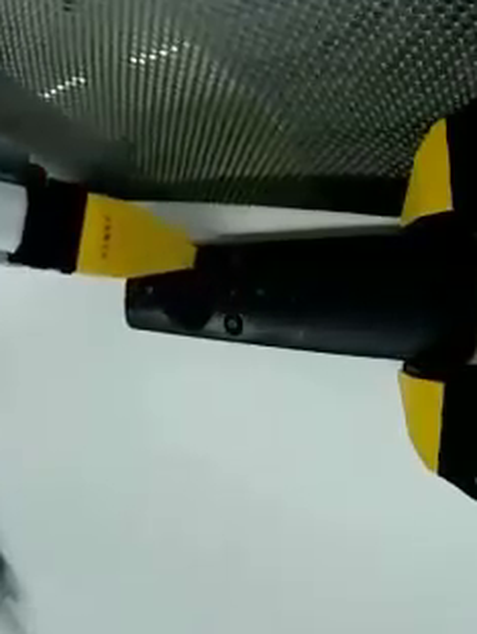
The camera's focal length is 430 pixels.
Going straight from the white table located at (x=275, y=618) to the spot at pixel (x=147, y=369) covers 14.0 centimetres.
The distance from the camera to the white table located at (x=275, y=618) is 16.7 centimetres.
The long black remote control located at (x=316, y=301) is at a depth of 12.4 centimetres.
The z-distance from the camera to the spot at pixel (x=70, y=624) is 31.1 centimetres.
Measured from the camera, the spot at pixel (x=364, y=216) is 12.9 centimetres away.
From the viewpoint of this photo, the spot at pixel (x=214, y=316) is 15.4 centimetres away.
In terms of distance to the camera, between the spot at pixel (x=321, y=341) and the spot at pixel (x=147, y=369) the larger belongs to the spot at pixel (x=147, y=369).
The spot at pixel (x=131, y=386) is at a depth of 22.2 centimetres.
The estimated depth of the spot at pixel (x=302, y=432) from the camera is 15.8 centimetres.
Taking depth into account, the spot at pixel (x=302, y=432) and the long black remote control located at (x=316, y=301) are 5.9 centimetres apart.
